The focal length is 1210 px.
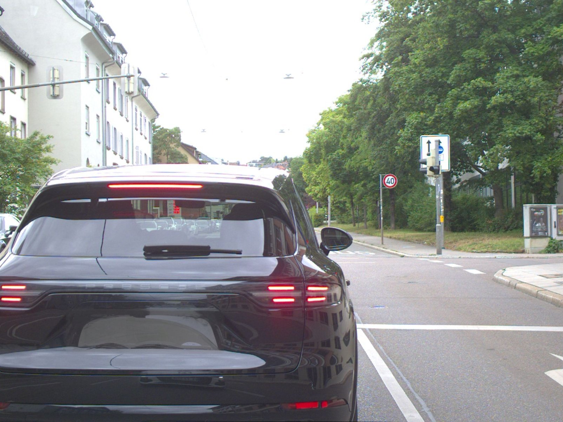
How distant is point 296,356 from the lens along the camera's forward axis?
5326 mm

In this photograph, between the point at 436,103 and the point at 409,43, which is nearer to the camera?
the point at 436,103

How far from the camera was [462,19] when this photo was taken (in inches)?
1678

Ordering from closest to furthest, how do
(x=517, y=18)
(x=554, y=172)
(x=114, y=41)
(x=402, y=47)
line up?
1. (x=554, y=172)
2. (x=517, y=18)
3. (x=402, y=47)
4. (x=114, y=41)

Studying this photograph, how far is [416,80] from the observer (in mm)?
44408

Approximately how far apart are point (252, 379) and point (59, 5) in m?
65.9

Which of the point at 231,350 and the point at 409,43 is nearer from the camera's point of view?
the point at 231,350

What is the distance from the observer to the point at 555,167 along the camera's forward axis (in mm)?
39890

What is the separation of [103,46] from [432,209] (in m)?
21.8

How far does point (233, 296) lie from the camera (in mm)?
5360

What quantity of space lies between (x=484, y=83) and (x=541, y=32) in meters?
3.28

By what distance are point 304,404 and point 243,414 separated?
281mm

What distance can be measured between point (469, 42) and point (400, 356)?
3395cm

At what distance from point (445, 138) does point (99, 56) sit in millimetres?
35012

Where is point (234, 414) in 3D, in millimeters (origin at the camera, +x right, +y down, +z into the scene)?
(-211, 903, 5388)

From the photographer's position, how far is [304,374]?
17.5 ft

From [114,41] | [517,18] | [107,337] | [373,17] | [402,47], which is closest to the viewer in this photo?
[107,337]

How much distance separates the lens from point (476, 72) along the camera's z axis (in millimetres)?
42007

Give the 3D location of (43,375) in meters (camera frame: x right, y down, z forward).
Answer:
(-1.06, 0.72, 5.37)

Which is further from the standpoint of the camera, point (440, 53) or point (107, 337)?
point (440, 53)

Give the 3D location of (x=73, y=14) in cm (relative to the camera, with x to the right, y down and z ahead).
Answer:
(-1188, -1113, 6870)

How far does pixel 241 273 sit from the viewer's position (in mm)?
5430

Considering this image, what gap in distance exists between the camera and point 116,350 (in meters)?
5.28
